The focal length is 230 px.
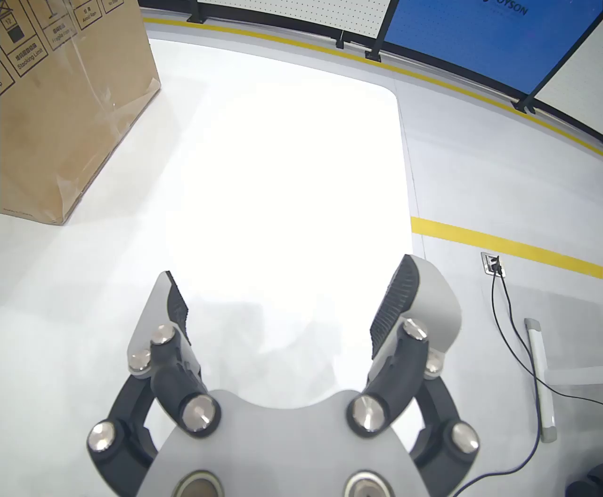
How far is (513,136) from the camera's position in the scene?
1650 mm

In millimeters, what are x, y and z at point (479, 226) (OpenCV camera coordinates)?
(996, -111, 1175)

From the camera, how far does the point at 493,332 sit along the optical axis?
92.3cm

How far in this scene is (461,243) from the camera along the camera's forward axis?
3.615 feet

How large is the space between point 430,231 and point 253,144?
1095 mm

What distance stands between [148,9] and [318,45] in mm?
1500

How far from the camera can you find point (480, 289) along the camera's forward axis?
1007mm

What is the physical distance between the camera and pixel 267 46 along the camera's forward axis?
1669mm

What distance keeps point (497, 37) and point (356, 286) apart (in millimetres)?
2680

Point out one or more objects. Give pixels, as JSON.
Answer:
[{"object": "box", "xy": [61, 103]}]

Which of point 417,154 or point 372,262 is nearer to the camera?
point 372,262

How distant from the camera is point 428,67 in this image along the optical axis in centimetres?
185.1

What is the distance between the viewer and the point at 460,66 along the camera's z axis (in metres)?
1.803

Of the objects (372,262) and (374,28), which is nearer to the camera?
(372,262)

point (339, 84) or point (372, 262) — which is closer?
point (372, 262)

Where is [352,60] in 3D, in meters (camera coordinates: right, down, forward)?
(0.479, -1.525, 1.772)

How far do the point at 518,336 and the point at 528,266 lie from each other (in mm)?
411

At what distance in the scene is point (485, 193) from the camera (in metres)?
1.301
